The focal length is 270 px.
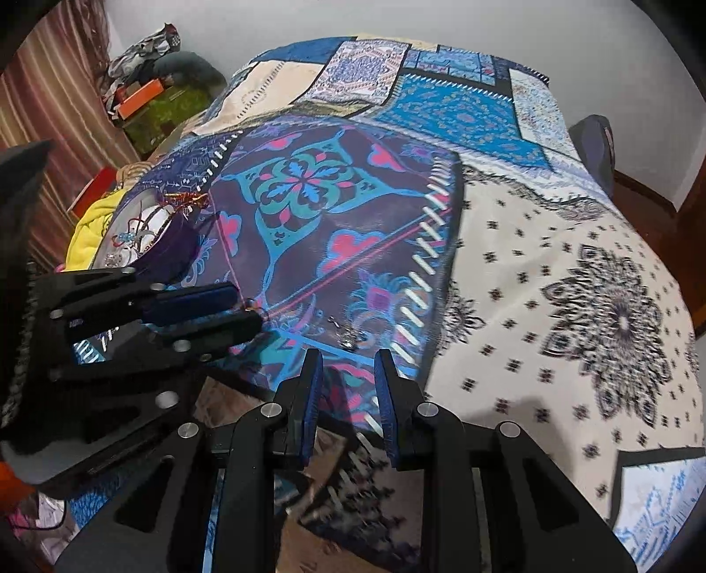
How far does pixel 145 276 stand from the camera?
15.8cm

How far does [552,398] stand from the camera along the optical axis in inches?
3.05

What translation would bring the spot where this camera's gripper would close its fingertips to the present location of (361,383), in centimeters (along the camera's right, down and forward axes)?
(0.8, 1.0, 0.3)

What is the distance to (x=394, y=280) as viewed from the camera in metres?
0.15

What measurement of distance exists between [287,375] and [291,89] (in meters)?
0.55

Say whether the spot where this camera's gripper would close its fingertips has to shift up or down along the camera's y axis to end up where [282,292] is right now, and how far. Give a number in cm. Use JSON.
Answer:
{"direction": "up", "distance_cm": 3.6}

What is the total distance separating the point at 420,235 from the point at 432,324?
0.05 metres

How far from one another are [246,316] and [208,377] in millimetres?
47

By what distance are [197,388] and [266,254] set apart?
0.09 metres

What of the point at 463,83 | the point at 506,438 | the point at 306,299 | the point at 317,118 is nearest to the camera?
the point at 506,438

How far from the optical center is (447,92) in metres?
0.37

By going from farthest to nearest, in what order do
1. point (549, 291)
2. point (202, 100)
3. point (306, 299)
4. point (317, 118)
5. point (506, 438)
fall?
point (202, 100) → point (317, 118) → point (306, 299) → point (549, 291) → point (506, 438)

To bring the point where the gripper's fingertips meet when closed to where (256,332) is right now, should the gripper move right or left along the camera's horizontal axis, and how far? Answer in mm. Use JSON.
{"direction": "left", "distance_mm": 47}

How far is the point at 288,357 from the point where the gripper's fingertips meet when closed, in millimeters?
34

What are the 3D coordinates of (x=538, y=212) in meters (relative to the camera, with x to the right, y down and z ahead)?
(0.142, -0.058, 0.157)

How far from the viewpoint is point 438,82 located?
0.38 metres

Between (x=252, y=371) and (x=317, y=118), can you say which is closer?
(x=252, y=371)

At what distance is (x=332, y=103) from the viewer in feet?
1.19

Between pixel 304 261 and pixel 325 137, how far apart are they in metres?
0.12

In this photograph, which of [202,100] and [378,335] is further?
[202,100]

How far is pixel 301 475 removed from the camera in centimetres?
10.9

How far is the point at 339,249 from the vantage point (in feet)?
0.51

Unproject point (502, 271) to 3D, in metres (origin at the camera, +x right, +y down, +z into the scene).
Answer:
(0.083, -0.011, 0.126)

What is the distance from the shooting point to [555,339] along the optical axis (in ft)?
0.30

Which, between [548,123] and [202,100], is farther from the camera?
[202,100]

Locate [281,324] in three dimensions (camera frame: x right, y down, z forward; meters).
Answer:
(-0.036, 0.019, 0.155)

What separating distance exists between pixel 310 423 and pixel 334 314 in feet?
0.26
